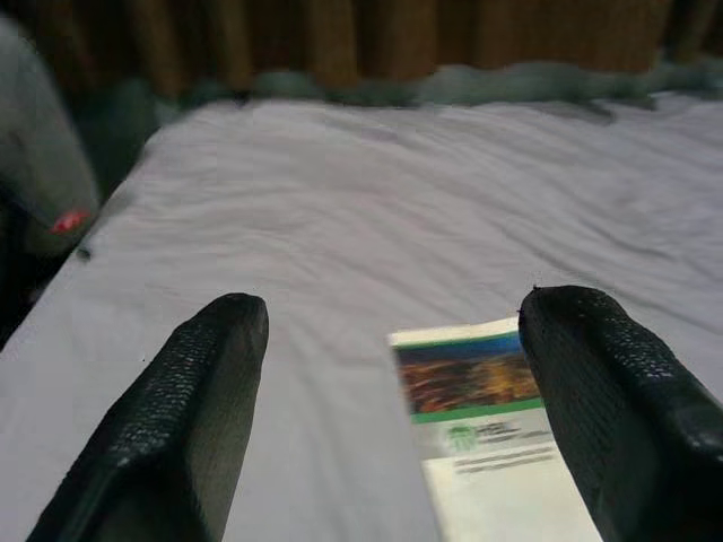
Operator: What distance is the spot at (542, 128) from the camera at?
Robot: The spot at (542, 128) sits about 87.5 cm away.
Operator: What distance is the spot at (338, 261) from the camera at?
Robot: The spot at (338, 261) sits about 55.8 cm away.
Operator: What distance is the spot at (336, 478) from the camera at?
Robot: The spot at (336, 478) sits about 35.0 cm away.
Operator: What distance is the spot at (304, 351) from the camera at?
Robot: The spot at (304, 351) sits about 44.6 cm away.
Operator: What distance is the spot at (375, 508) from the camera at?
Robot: The spot at (375, 508) sits about 33.3 cm away.
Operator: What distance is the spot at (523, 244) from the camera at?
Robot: The spot at (523, 244) sits about 59.3 cm away.
